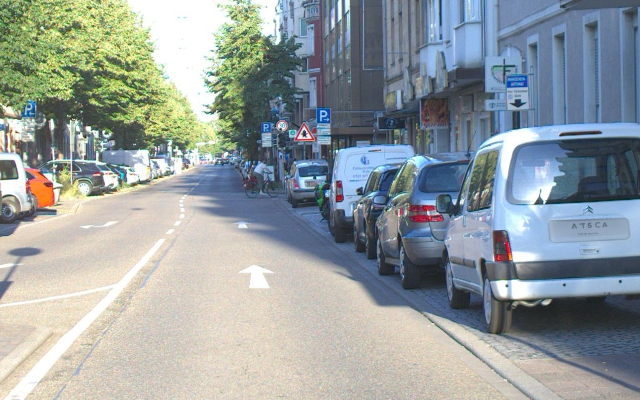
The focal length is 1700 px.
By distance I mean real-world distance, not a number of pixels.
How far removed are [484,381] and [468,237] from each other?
4.77m

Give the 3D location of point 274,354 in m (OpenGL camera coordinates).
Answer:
(-0.37, -1.25, -13.89)

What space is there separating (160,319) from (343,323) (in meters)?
1.81

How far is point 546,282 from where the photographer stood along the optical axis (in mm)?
14402

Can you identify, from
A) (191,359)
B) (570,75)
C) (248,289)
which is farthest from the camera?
(570,75)

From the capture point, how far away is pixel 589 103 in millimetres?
32452

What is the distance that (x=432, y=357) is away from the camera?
45.4 ft

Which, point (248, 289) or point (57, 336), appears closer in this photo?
point (57, 336)

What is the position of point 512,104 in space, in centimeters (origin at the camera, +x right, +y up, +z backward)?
(422, 208, -3754)

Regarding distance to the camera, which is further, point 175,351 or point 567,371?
point 175,351

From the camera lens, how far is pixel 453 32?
167ft

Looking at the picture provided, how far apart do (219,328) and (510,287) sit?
3023 millimetres

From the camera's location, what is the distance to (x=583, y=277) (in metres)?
14.5

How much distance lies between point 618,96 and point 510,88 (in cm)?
772

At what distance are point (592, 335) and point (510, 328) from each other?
0.71 meters

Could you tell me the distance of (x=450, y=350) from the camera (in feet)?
47.3

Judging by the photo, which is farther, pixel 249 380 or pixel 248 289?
pixel 248 289

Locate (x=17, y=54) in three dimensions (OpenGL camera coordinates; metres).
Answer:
(-9.01, 4.29, -50.40)

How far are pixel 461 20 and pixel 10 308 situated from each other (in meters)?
33.3

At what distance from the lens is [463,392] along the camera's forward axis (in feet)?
38.3

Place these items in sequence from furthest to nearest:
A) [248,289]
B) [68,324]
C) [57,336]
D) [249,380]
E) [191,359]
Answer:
[248,289]
[68,324]
[57,336]
[191,359]
[249,380]

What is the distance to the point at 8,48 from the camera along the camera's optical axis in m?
50.8

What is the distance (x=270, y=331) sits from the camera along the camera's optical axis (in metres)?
15.8
